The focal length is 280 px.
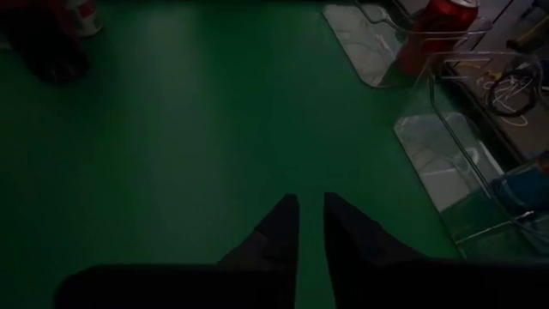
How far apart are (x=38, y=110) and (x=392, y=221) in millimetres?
436

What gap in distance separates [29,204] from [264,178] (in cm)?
23.4

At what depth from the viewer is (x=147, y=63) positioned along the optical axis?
0.394 meters

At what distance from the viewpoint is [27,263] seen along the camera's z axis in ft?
0.786

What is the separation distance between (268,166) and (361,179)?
0.115 metres

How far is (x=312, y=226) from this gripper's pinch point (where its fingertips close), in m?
0.199

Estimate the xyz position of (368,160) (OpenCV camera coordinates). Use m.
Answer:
(0.119, 0.006, 0.357)

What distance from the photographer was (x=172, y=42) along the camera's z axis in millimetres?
428

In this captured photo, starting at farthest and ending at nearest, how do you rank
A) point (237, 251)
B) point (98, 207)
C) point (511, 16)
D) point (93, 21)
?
point (511, 16) → point (93, 21) → point (98, 207) → point (237, 251)

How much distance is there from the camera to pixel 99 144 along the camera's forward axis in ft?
1.027

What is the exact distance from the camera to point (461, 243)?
31.1 centimetres

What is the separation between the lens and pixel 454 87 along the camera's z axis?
454 mm

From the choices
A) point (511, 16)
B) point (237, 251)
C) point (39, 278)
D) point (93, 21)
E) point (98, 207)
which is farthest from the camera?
point (511, 16)

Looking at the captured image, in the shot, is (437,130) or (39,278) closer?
(39,278)

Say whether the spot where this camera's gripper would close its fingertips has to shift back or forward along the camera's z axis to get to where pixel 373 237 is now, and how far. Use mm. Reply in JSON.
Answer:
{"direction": "back", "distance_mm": 41}

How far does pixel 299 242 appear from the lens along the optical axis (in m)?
0.286

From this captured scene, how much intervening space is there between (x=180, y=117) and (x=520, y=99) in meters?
2.287

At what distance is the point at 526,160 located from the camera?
0.375 meters

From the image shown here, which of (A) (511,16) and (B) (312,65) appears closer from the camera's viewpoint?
(B) (312,65)

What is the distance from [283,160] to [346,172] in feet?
0.259

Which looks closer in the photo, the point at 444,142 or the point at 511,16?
the point at 444,142

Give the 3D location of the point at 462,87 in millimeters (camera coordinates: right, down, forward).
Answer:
(305, -112, 448)

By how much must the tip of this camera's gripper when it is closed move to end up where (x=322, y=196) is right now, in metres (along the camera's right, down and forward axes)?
(0.043, 0.027, 0.210)

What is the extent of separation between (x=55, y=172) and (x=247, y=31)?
34.7cm

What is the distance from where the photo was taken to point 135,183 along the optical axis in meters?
0.295

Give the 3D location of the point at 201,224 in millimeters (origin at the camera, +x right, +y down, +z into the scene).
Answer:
(-76, 69, 281)

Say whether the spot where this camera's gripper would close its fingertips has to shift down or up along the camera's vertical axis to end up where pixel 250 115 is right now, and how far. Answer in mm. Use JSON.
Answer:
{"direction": "up", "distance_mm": 73}
